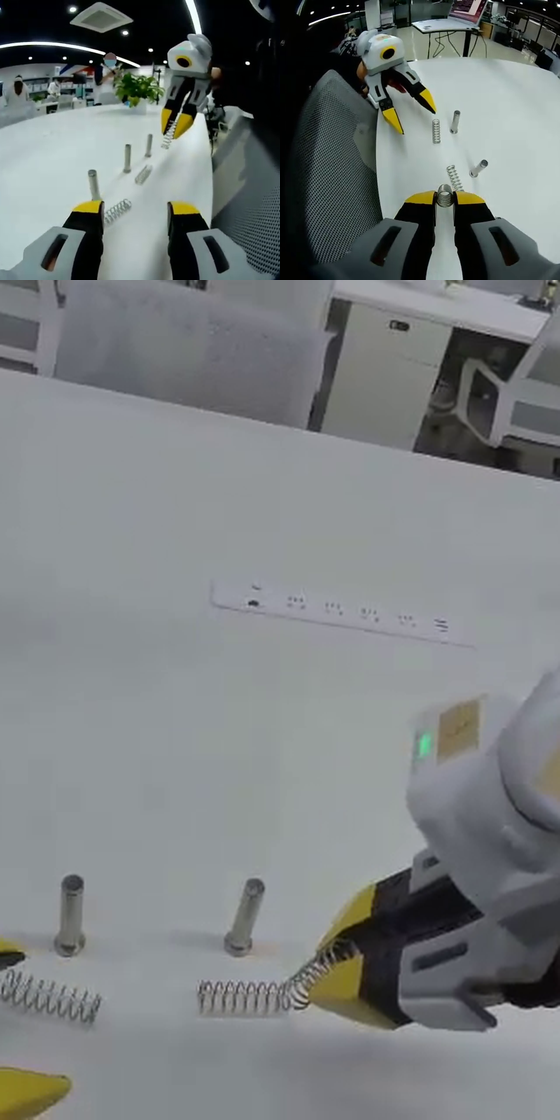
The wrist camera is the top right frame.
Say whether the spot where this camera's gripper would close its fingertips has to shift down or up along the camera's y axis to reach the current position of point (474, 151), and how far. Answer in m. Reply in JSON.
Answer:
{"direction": "up", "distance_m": 0.038}

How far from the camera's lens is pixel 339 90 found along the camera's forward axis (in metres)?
0.215

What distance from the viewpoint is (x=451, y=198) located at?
10.9 centimetres

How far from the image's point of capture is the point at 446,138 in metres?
0.247

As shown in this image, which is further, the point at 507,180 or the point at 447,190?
the point at 507,180

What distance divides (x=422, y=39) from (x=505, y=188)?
384.6 centimetres

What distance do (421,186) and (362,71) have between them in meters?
0.251

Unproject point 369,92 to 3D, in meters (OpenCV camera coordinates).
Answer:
(-0.091, -0.083, 0.195)

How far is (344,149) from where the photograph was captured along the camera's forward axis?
8.18 inches

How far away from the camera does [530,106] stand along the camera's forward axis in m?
0.266

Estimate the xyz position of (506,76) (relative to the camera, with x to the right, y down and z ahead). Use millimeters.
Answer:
(331, -256, 353)

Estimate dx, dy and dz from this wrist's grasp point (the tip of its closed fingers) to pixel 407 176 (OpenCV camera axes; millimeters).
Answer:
(-49, 5, 94)

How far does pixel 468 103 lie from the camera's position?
0.952ft

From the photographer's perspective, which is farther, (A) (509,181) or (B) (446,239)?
(A) (509,181)

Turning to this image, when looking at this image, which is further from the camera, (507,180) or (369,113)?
(369,113)

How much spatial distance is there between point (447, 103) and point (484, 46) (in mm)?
3511

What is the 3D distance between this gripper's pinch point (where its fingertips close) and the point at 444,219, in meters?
0.084

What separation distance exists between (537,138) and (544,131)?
0.056 meters

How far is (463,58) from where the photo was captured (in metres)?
0.438

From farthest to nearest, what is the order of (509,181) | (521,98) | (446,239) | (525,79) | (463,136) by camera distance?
(525,79) → (521,98) → (463,136) → (509,181) → (446,239)

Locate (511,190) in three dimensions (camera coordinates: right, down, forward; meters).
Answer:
(0.165, 0.097, 0.169)

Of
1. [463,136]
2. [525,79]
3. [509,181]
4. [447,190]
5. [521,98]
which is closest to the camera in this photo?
[447,190]

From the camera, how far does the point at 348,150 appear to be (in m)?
0.218

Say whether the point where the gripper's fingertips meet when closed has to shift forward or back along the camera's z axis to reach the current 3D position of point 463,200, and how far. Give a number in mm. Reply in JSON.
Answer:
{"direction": "back", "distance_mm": 37}

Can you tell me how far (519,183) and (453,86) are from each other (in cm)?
30.8

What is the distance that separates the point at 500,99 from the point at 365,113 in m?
0.372

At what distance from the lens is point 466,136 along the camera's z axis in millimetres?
242
